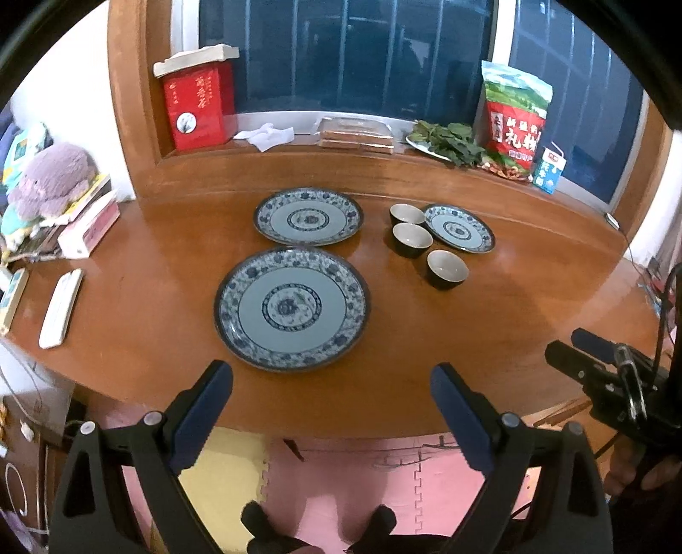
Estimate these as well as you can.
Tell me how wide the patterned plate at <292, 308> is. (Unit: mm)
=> About 173 mm
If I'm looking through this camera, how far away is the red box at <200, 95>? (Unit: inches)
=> About 13.8 in
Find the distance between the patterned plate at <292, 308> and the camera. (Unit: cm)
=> About 29.5 cm
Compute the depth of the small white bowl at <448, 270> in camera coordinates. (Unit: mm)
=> About 337 mm
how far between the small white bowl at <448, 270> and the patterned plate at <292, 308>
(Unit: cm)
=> About 21.7 cm
